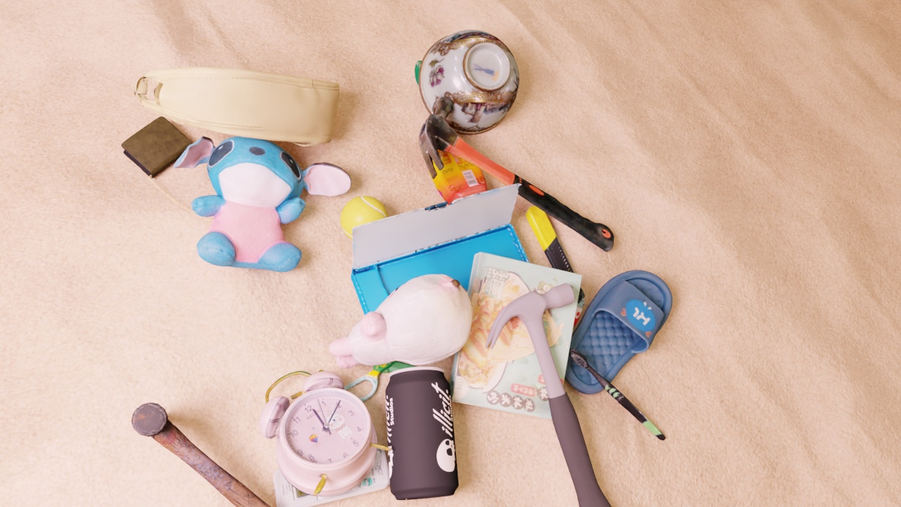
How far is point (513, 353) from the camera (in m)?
0.82
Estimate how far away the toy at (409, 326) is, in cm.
78.3
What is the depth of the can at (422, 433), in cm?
77.5
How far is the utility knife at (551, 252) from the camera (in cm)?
94.8
